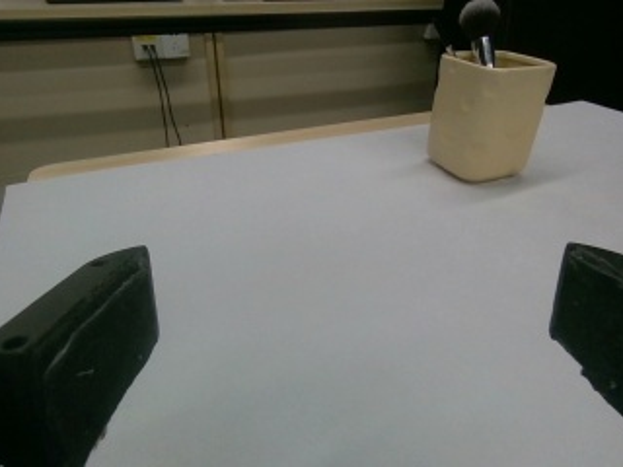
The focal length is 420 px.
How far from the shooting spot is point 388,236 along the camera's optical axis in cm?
33.3

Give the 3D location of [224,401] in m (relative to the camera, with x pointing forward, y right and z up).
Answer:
(0.207, -0.043, -0.083)

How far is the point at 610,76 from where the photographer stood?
3.308 ft

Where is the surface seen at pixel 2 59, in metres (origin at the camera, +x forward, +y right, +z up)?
(1.182, -0.869, 0.491)

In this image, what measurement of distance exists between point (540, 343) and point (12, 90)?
1.489 m

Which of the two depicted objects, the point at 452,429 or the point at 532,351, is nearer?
the point at 452,429

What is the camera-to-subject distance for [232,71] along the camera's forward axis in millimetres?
1497

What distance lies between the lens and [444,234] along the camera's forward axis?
0.336 m

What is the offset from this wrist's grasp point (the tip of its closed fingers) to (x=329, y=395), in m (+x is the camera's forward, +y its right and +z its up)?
(0.097, -0.001, -0.074)

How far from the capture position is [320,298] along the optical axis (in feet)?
0.889

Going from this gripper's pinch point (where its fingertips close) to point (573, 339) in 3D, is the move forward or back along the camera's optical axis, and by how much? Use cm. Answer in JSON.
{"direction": "back", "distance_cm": 2.2}

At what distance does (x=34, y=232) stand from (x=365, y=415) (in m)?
0.292

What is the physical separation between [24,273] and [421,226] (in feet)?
0.970

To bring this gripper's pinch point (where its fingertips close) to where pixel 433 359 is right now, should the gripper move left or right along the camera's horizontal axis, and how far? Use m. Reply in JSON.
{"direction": "right", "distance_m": 0.057}

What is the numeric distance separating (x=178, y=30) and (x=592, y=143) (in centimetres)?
91.4

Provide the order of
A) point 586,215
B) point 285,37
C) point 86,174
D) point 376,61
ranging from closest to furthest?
point 586,215 < point 86,174 < point 285,37 < point 376,61

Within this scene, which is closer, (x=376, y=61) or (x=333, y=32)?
(x=333, y=32)

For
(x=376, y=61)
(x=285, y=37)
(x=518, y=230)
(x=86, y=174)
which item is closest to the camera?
(x=518, y=230)

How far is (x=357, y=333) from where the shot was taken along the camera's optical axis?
0.806 ft

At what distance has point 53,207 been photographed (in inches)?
14.44

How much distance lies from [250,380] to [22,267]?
0.640 ft

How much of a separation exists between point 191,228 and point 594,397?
0.284m

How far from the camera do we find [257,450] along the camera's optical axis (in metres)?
0.187

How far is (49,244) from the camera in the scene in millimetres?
320

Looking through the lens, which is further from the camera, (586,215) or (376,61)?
(376,61)

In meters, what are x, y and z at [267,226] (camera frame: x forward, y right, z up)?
(0.344, -0.036, 0.005)

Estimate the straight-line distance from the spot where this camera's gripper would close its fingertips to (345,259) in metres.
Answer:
0.193
